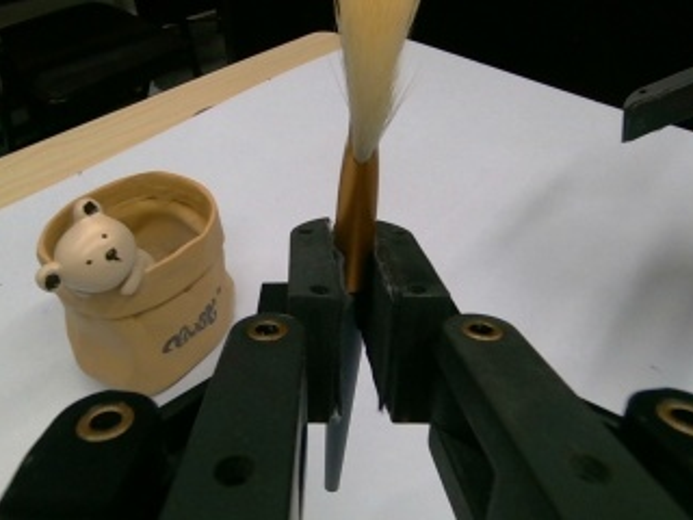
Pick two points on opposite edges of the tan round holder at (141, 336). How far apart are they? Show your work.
Actual size ≈ 7.0 cm
Edge pixels: (63, 304), (224, 264)
Size in pixels = √((224 - 63)² + (304 - 264)²) = 166 px
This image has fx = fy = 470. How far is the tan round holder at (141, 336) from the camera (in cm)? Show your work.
Distance from the camera = focal length × actual size / size in pixels = 470 × 7.0 / 166 = 19.8 cm
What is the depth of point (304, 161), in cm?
37.3
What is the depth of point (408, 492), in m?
0.201
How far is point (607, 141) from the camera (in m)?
0.404
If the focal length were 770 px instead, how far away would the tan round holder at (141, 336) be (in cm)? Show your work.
Distance from the camera = focal length × actual size / size in pixels = 770 × 7.0 / 166 = 32.5 cm
